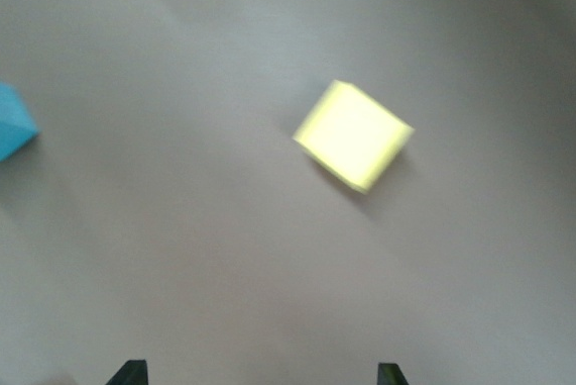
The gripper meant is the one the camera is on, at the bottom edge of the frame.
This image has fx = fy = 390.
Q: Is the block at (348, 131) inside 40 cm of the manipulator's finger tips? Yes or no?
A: Yes.
